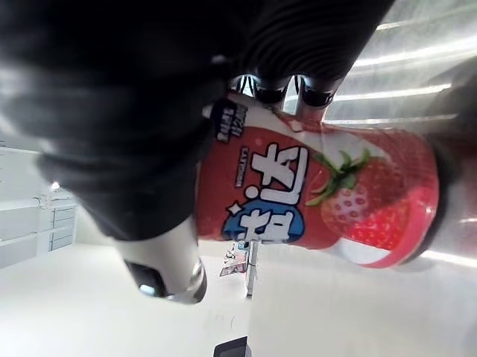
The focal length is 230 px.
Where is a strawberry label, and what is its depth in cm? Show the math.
Pixel: (352, 193)
Opposite edges: (308, 248), (328, 129)
Apparent size = √((328 - 308)² + (248 - 129)²) = 121 px
Actual size ≈ 5.0 cm
Depth = focal length × actual size / apparent size = 230 × 5.0 / 121 = 9.5 cm
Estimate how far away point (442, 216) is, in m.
0.100
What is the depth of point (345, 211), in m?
0.089
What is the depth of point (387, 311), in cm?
13.8
